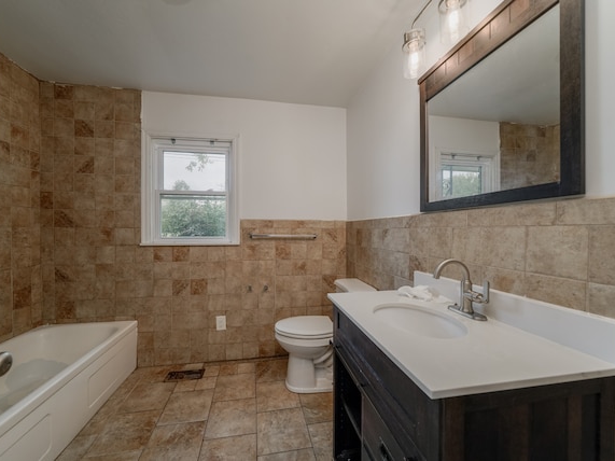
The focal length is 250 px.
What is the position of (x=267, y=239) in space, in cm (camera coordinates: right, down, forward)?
(-36, 8, 224)

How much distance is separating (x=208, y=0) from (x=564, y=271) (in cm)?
187

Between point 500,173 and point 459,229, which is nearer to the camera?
point 500,173

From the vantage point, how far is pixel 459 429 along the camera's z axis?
0.53 meters

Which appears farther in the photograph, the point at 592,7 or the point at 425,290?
the point at 425,290

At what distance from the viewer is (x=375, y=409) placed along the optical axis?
0.79 meters

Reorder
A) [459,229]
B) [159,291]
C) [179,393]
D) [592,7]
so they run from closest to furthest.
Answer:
[592,7] < [459,229] < [179,393] < [159,291]

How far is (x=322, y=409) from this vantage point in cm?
163

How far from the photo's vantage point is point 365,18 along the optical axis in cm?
140

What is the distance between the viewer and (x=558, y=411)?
0.60 m

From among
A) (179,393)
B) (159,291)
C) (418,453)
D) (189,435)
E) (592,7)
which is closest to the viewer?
(418,453)

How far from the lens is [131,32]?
1457 millimetres

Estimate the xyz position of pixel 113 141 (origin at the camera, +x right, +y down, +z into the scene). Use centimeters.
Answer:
(-160, -73, 200)

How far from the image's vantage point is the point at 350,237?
7.53ft

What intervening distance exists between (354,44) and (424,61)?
0.49 metres

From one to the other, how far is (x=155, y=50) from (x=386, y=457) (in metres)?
2.35

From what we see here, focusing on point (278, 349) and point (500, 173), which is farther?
point (278, 349)

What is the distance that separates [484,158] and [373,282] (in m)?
1.11

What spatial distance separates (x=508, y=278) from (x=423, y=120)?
85cm

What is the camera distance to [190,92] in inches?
82.0

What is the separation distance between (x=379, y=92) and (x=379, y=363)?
1.75 metres

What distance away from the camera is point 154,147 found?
213 centimetres

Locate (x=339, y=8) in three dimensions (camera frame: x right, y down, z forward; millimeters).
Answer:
(165, -1163, 1325)
